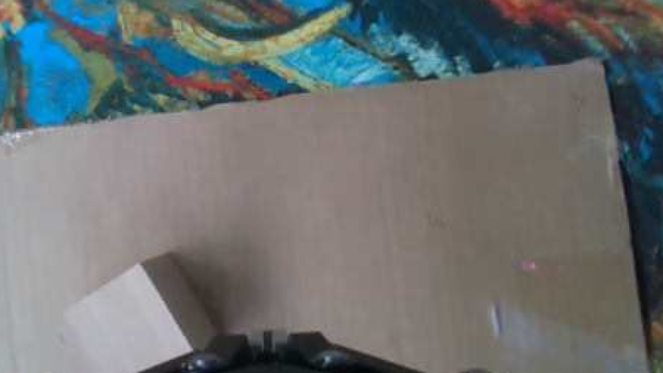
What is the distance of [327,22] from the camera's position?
391 millimetres

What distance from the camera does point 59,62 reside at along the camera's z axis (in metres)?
0.387

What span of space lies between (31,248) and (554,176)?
11.93 inches

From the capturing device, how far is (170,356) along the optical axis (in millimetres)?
320

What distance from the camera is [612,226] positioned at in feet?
1.272

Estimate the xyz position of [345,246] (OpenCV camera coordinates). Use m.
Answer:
(0.008, 0.034, 0.382)

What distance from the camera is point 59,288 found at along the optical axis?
14.92 inches

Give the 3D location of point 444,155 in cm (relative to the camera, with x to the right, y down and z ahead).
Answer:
(6.4, -1.8, 38.6)

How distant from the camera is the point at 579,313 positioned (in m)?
0.386

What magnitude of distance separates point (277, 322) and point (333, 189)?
8.2 centimetres

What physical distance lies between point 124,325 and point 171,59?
6.24 inches

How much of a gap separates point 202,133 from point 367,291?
0.131 meters

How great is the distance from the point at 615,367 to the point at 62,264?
12.46 inches

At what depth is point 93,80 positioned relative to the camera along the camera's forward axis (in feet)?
1.271

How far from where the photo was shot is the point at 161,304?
321 millimetres

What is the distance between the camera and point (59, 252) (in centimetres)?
37.9

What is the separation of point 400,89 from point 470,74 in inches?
1.63

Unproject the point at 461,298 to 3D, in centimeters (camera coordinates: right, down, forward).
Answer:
(7.3, 6.3, 38.4)
